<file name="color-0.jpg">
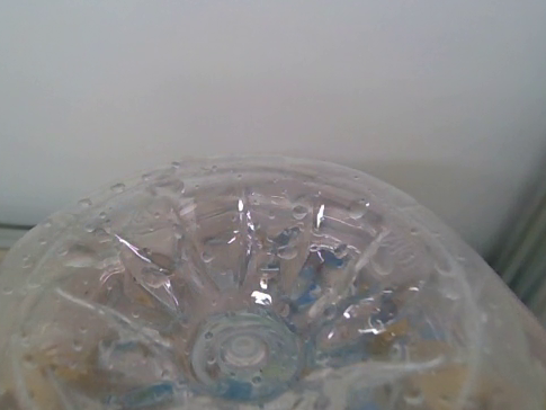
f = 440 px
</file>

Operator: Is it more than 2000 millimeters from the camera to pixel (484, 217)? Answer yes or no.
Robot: No.
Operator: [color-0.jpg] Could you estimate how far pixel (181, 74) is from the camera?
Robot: Pixel (181, 74) appears at a camera distance of 550 millimeters.
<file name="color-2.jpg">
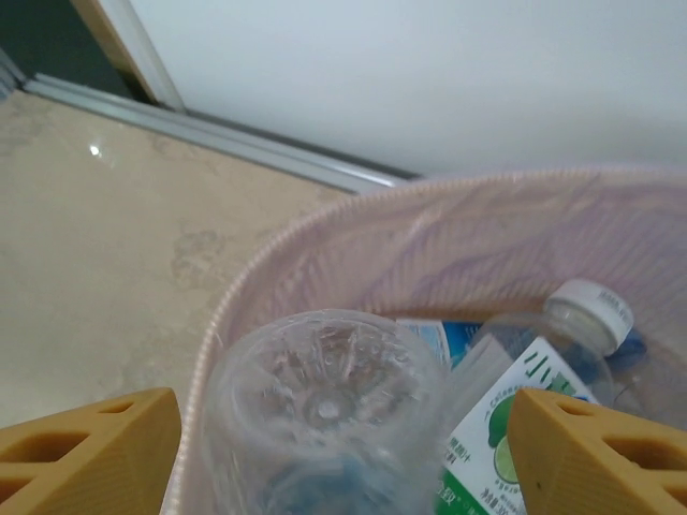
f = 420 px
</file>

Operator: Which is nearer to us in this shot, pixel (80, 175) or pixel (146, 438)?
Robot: Of pixel (80, 175) and pixel (146, 438), the shallower in depth is pixel (146, 438).
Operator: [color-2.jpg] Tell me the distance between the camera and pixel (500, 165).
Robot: The camera sees pixel (500, 165) at a depth of 534 millimeters.
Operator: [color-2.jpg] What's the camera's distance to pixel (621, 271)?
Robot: The depth at pixel (621, 271) is 235 millimeters.
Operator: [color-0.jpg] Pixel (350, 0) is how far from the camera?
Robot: The camera sees pixel (350, 0) at a depth of 476 millimeters.
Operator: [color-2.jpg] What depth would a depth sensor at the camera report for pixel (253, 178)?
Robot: The range from the camera to pixel (253, 178) is 573 millimeters.
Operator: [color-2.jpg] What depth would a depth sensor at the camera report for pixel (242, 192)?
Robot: The range from the camera to pixel (242, 192) is 564 millimeters.
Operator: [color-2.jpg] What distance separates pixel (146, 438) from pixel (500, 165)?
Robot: The segment joining pixel (146, 438) and pixel (500, 165) has a length of 533 millimeters.
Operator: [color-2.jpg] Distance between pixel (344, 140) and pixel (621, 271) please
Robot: Going straight from pixel (344, 140) to pixel (621, 271) covers 457 millimeters.
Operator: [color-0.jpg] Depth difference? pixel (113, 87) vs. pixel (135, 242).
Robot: Subtracting the depth of pixel (135, 242) from that of pixel (113, 87) gives 456 millimeters.
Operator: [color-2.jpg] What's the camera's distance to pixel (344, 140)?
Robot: The z-distance from the camera to pixel (344, 140) is 627 millimeters.
